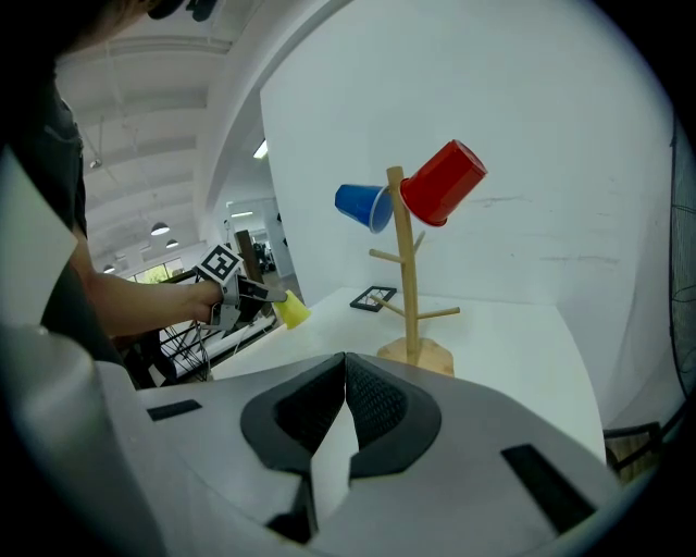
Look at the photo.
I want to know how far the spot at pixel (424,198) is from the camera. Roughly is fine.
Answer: Around 15 cm.
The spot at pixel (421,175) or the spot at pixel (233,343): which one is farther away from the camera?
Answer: The spot at pixel (233,343).
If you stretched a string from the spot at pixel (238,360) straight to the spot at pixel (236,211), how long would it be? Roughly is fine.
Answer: Around 468 cm.
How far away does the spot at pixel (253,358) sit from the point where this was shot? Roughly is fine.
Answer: Around 40 cm.
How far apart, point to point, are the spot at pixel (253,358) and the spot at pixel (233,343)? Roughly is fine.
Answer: Around 187 cm.
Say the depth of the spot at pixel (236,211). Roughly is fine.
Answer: Around 371 cm.
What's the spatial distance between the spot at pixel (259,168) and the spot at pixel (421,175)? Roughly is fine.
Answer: Around 471 cm.
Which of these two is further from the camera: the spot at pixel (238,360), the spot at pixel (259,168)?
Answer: The spot at pixel (259,168).
